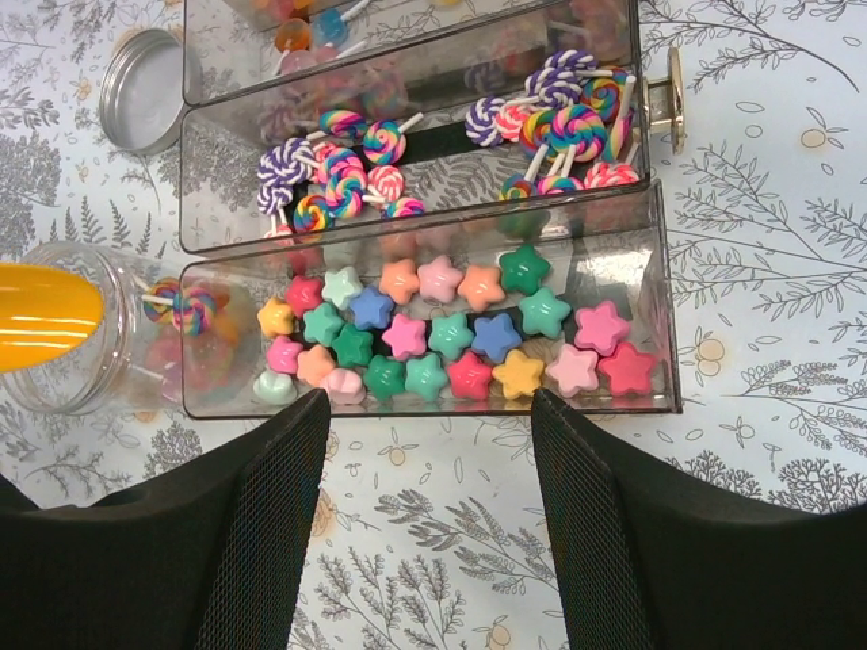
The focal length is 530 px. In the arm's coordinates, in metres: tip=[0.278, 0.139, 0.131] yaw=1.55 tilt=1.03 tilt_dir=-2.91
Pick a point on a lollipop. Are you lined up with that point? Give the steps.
Lollipop: at (190, 309)
Spot straight below the gripper: (519, 396)
Error right in the image ≈ -0.176 m
Error up in the image ≈ 0.046 m
Image right, in the arm's axes = (cos(yaw), sin(yaw)) = (cos(1.55), sin(1.55)) = (0.021, 1.000)
Image up, in the arm's axes = (-sin(yaw), cos(yaw)) = (-1.000, 0.021)
Move = error right × image right + error up × image up = -0.176 × (0.021, 1.000) + 0.046 × (-1.000, 0.021) = (-0.050, -0.175) m
Target = tip + move = (0.278, 0.139) + (-0.050, -0.175) = (0.228, -0.036) m
Distance to move = √((-0.050)² + (-0.175)²) = 0.182 m
Lined up (within 0.02 m)? 0.182 ≥ 0.02, so no
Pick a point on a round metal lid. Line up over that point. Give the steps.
Round metal lid: at (140, 90)
Spot straight below the gripper: (519, 396)
Error right in the image ≈ -0.278 m
Error up in the image ≈ 0.218 m
Image right, in the arm's axes = (cos(yaw), sin(yaw)) = (cos(1.55), sin(1.55)) = (0.021, 1.000)
Image up, in the arm's axes = (-sin(yaw), cos(yaw)) = (-1.000, 0.021)
Move = error right × image right + error up × image up = -0.278 × (0.021, 1.000) + 0.218 × (-1.000, 0.021) = (-0.224, -0.273) m
Target = tip + move = (0.278, 0.139) + (-0.224, -0.273) = (0.054, -0.134) m
Distance to move = √((-0.224)² + (-0.273)²) = 0.353 m
Lined up before moving (within 0.02 m)? 0.353 ≥ 0.02, so no
